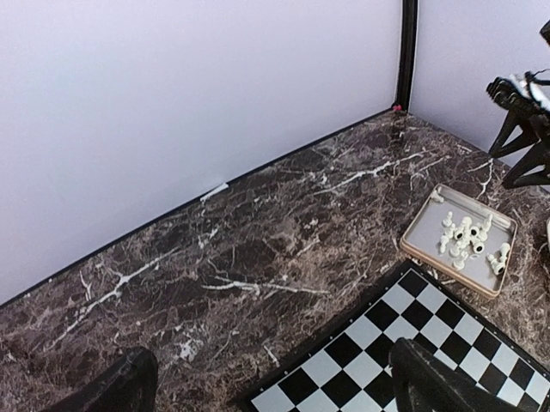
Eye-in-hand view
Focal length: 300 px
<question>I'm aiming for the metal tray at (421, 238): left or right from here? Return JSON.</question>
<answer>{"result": "right"}</answer>
